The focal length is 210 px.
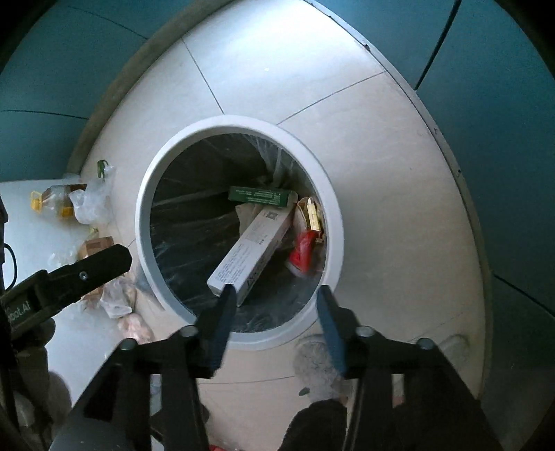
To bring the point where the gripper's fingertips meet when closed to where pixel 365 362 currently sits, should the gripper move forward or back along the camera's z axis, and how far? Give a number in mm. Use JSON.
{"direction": "back", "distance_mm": 70}

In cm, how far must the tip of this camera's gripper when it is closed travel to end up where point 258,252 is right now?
11.8

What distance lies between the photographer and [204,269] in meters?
0.260

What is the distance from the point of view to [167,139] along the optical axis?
449 millimetres

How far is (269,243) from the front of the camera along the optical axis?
0.253 metres

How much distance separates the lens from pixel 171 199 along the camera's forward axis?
9.29 inches

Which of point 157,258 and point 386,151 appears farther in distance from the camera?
point 386,151

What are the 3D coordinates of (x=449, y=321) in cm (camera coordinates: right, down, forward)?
(34.6, 17.2, 29.5)

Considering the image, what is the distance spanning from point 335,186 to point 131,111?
0.672m

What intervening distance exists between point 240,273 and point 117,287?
0.644 metres

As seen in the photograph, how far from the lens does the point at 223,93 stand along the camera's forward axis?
0.380m

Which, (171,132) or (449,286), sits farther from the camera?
(171,132)

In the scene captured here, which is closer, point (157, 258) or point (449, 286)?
point (157, 258)

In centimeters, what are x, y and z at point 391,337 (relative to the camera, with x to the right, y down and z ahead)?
(22.8, 20.0, 34.1)

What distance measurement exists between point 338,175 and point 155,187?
0.274 m

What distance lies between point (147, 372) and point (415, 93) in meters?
0.469

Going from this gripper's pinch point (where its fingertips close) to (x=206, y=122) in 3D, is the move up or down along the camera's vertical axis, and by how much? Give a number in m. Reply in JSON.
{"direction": "up", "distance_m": 0.136}

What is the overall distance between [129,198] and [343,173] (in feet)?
1.924

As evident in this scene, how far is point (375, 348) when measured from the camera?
6.3 cm

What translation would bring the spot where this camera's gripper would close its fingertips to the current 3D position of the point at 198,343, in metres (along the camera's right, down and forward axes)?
(-0.030, 0.005, -0.059)

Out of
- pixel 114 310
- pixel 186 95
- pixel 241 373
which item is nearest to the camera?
pixel 186 95

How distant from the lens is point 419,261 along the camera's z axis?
1.012 feet

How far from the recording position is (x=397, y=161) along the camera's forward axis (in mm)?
298

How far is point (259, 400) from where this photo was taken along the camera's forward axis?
48.4 cm

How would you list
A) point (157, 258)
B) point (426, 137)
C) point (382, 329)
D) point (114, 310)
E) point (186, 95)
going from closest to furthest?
point (157, 258) → point (426, 137) → point (382, 329) → point (186, 95) → point (114, 310)

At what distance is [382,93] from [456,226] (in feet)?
0.876

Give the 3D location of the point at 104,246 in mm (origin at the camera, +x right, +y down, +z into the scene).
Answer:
(-635, 43, 608)
